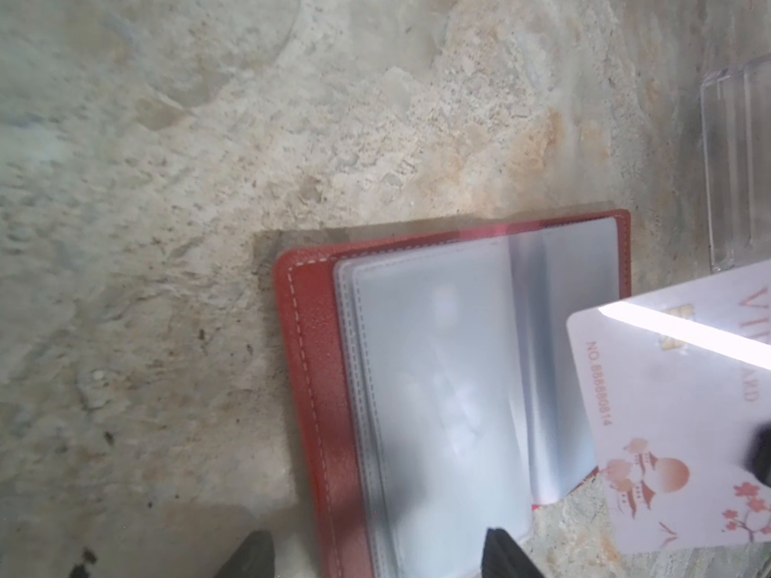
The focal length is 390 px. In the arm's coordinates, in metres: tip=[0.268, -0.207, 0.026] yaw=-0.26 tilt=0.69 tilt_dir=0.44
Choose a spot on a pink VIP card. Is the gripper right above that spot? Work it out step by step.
Pink VIP card: at (686, 415)
Where the gripper would land: (349, 525)
Gap right in the picture: about 0.099 m
Gap up in the picture: about 0.022 m
Picture right, in the arm's axes = (cos(yaw), sin(yaw)) = (cos(-0.26), sin(-0.26)) = (0.966, -0.257)
Picture up, in the arm's axes = (-sin(yaw), cos(yaw)) = (0.257, 0.966)
Move = gap right * picture right + gap up * picture up = 0.099 * (0.966, -0.257) + 0.022 * (0.257, 0.966) = (0.101, -0.004) m
Goal = tip + move = (0.268, -0.207) + (0.101, -0.004) = (0.369, -0.211) m
Length of the move = sqrt(0.101^2 + (-0.004)^2) = 0.101 m
Lined up (within 0.02 m)? 0.101 >= 0.02, so no
